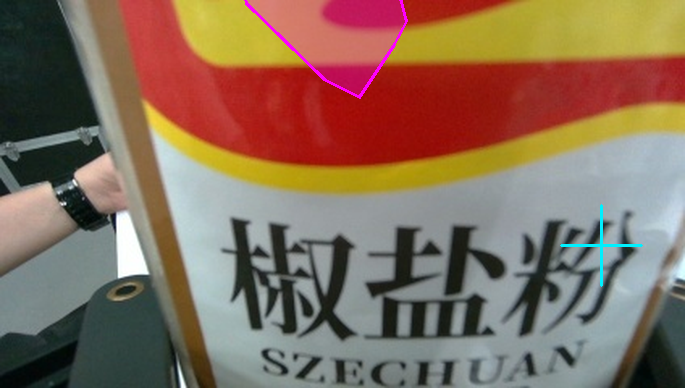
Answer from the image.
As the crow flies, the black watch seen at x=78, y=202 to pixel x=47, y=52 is 1.44 meters.
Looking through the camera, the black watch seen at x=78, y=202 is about 0.38 meters away.
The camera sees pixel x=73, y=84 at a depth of 1.47 meters.
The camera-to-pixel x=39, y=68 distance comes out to 1.39 meters.
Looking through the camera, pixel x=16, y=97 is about 1.40 meters away.
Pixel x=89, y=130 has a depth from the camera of 1.57 meters.
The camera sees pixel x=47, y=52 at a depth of 1.38 meters.
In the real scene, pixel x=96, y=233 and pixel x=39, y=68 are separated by 0.70 meters, point to point.
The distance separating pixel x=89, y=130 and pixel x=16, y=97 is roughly 0.26 meters.
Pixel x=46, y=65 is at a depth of 1.40 meters.
